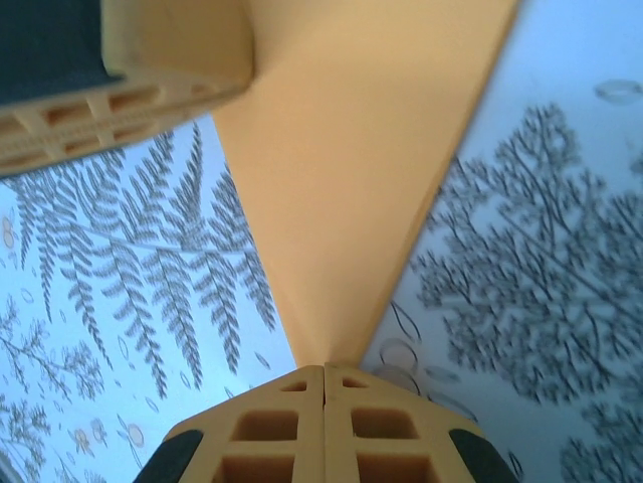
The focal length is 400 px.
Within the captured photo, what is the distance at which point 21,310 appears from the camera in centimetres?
17.9

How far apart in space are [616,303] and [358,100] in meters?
0.06

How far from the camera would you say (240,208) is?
4.04 inches

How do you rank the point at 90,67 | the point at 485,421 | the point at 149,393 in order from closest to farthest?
the point at 90,67, the point at 485,421, the point at 149,393

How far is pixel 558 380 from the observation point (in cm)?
7.0

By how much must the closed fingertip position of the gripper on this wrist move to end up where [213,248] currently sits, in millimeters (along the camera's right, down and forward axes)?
(-31, -32, 16)

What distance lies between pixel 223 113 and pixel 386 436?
82 millimetres

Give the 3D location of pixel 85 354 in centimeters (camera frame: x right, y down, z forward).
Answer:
(-9.3, 4.5, 15.5)

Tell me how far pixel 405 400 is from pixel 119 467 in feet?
0.46

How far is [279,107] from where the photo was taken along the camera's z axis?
9.0cm

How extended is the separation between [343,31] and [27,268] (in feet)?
0.56

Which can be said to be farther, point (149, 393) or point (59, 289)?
point (59, 289)

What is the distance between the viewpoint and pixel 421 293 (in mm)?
81

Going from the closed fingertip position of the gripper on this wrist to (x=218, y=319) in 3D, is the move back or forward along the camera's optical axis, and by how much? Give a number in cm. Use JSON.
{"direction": "forward", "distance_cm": 1.9}

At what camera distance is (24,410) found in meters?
0.19

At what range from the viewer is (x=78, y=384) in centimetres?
16.1

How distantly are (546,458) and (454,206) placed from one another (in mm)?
50

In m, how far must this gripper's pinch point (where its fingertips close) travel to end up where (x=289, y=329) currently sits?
0.02

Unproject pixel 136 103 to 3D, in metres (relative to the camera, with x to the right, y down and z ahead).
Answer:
(-0.035, -0.026, 0.074)

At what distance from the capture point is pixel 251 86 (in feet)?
0.30

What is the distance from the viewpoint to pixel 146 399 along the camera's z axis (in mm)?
137

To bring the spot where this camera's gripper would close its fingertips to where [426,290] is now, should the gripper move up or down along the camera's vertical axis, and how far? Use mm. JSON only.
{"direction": "up", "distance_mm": 24}

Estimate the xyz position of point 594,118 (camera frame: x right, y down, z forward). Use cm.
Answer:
(4.3, -1.9, 6.2)

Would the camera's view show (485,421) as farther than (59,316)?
No

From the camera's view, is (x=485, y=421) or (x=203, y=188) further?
(x=203, y=188)

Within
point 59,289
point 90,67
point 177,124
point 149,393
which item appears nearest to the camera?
point 90,67
